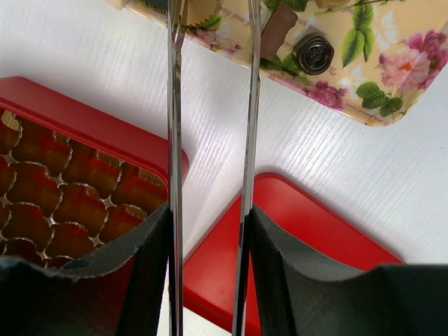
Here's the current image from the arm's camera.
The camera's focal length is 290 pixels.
Would the tool's pointing direction hit within 0.04 meters of the chocolate at (x=283, y=19)? Write 1 for yes and 0 for no.
0

would 0.05 meters of forward travel leave the gripper short of the floral tray at (x=391, y=40)
Write 1 for yes and 0 for no.
1

How far away along the pointing direction is the chocolate at (x=283, y=19) from the gripper fingertips? Roughly is fine.
0.12 meters

How far left/right must the TCP travel to sit in line with the floral tray at (x=391, y=40)? Roughly is fine.
0.13 meters to the right

